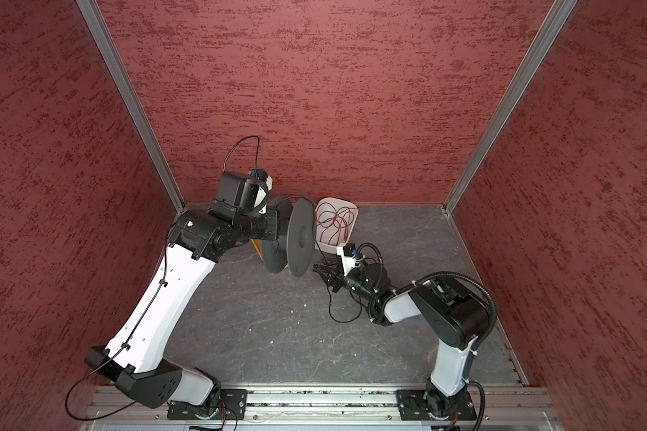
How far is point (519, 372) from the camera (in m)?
0.863
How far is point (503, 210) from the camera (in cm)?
94.1
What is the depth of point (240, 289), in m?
0.987
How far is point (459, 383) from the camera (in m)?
0.626
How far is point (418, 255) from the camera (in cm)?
108.3
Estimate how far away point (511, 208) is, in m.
0.909
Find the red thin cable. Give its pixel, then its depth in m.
(340, 217), 1.178 m
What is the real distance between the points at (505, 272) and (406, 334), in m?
0.394
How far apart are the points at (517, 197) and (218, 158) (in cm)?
103.2
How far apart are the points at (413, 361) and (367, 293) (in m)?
0.263
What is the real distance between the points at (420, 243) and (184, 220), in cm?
94.1
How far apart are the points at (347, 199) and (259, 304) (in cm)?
57.6
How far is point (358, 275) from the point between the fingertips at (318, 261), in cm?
13.8
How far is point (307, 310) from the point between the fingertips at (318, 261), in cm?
17.7
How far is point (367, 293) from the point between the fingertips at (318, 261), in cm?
18.3
